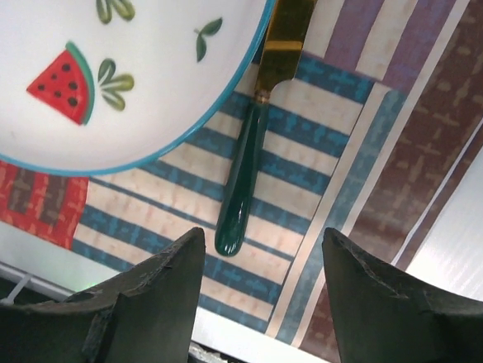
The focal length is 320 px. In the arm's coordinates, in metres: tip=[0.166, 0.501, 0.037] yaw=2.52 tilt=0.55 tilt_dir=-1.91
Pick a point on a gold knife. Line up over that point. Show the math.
Gold knife: pixel (292, 12)
Going straight down, the gripper lands at: (269, 215)
Error right in the picture ≈ 0.010 m
Error up in the picture ≈ 0.092 m
Picture right, in the arm's axes = (cos(yaw), sin(yaw)) = (cos(2.52), sin(2.52)) = (-0.813, 0.582)
Picture up, in the arm's axes = (-sin(yaw), cos(yaw)) = (-0.582, -0.813)
Move = error right × picture right + error up × picture up = 0.010 × (-0.813, 0.582) + 0.092 × (-0.582, -0.813) = (-0.062, -0.069) m
Target = tip + move = (0.166, 0.501) + (-0.062, -0.069) = (0.104, 0.432) m
Length of the move = √((-0.062)² + (-0.069)²) = 0.093 m
Already lined up (within 0.02 m)? 0.093 ≥ 0.02, so no
